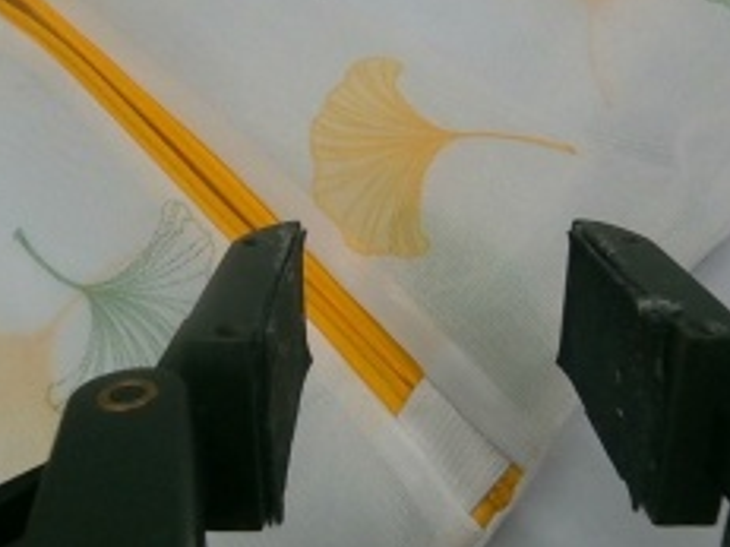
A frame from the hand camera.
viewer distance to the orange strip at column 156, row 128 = 0.190 meters
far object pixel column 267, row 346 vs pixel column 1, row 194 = Pixel column 1, row 194
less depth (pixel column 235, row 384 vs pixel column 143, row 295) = Pixel column 235, row 384
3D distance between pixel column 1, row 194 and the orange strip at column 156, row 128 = 0.047 meters
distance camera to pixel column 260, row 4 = 0.202 meters
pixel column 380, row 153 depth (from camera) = 0.174 meters
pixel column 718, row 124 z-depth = 0.160 meters
